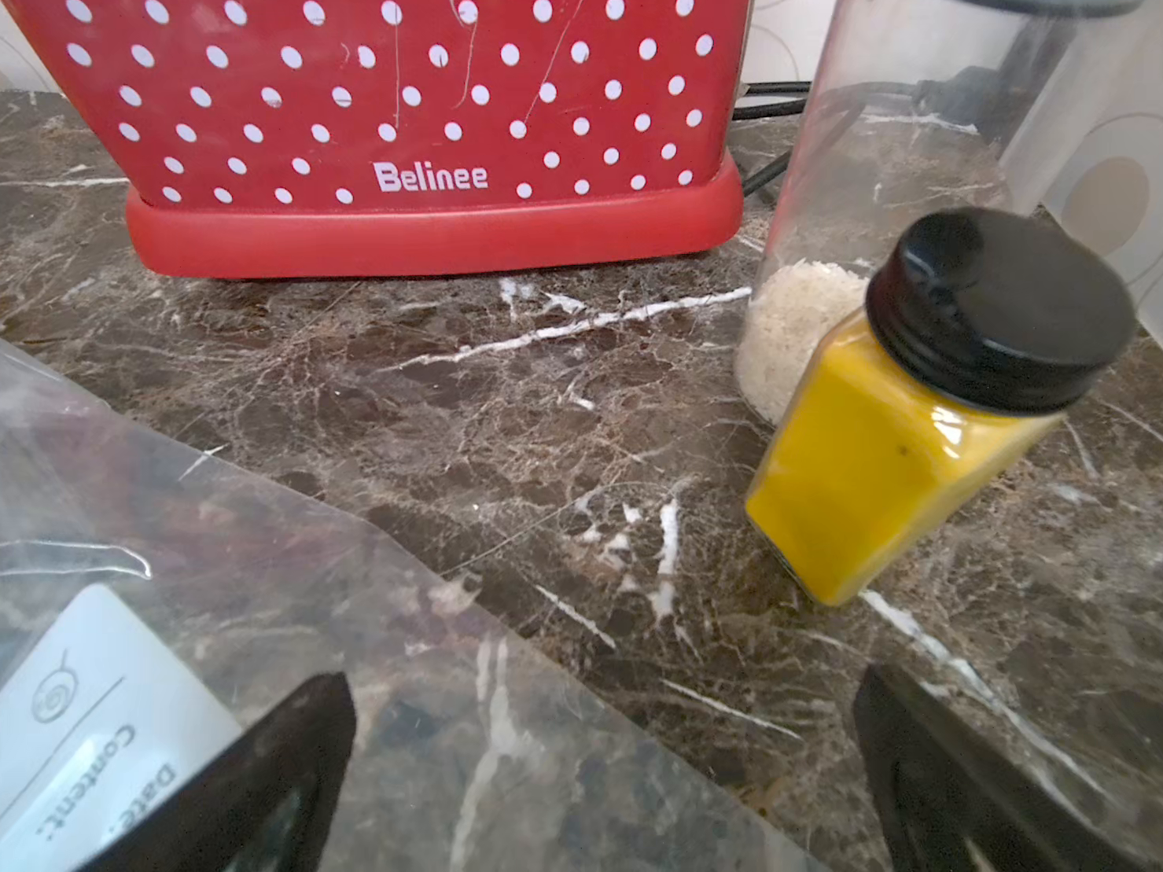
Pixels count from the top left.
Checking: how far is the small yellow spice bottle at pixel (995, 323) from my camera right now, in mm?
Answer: 94
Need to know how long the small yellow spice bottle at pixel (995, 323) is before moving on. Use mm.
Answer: 104
